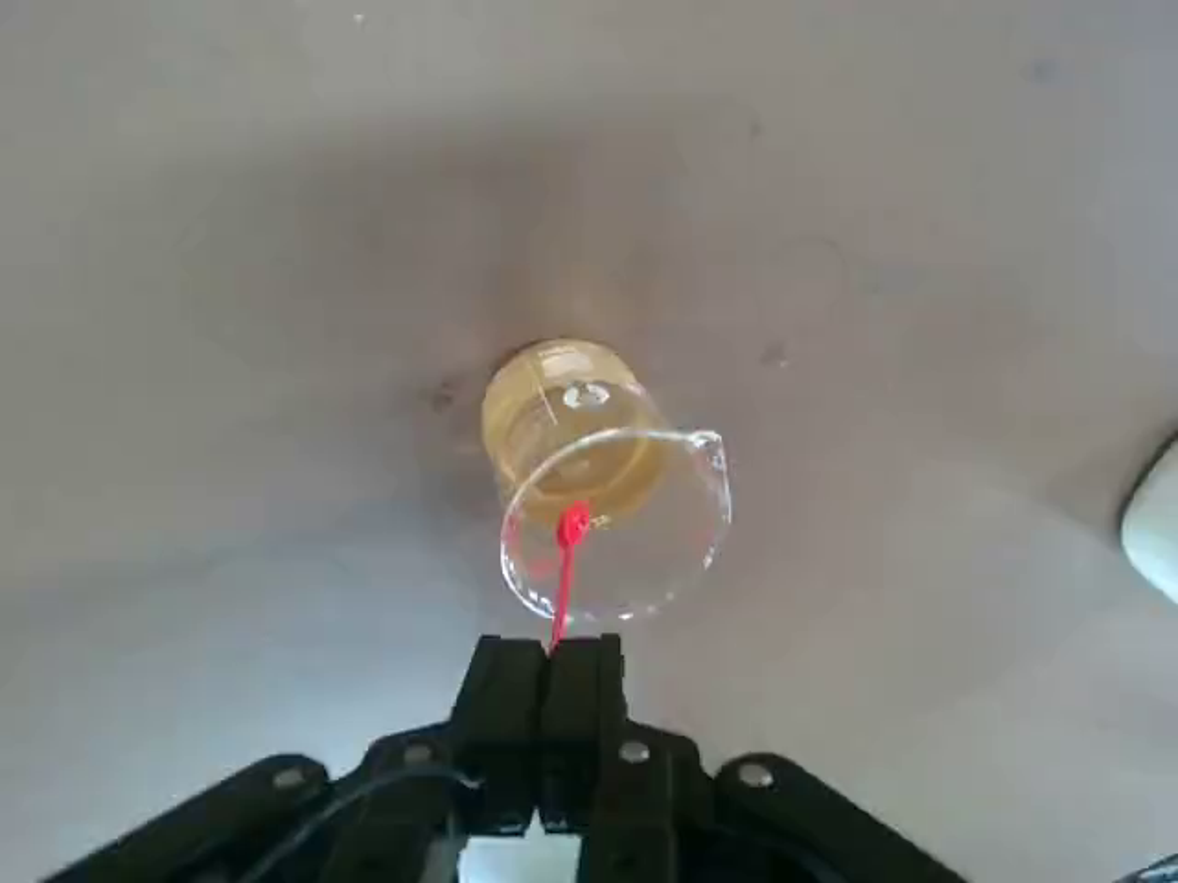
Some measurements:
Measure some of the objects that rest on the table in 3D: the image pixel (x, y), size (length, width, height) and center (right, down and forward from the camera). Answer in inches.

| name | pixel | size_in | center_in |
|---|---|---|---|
| clear glass beaker | [565, 422] | [3.1, 3.0, 3.6] | [0.0, 0.4, 10.8] |

